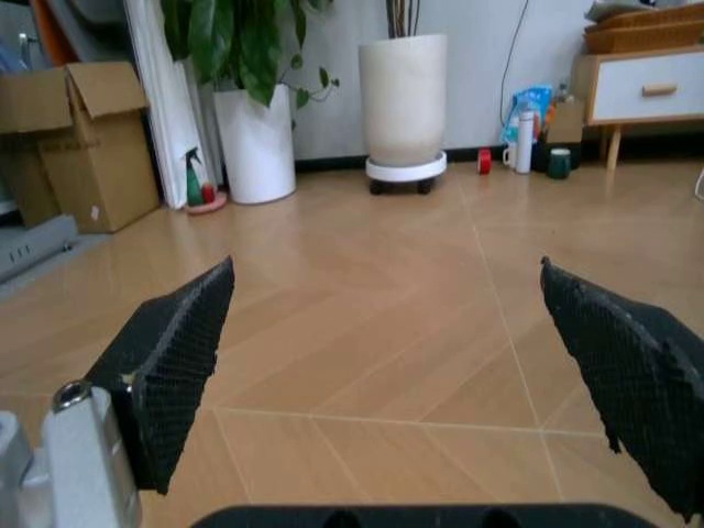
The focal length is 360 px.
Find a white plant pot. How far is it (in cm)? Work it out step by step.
Location: (255, 131)
Edges: (223, 149), (292, 141)
Span in pixels = sqrt((292 - 223)**2 + (149 - 141)**2) = 69 px
True span ~ 34.3 cm
Depth = focal length * true span / span in pixels = 360 * 34.3 / 69 = 179.0 cm
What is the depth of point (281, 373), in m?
0.787
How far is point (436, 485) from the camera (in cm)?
55.1
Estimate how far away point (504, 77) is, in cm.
189.7
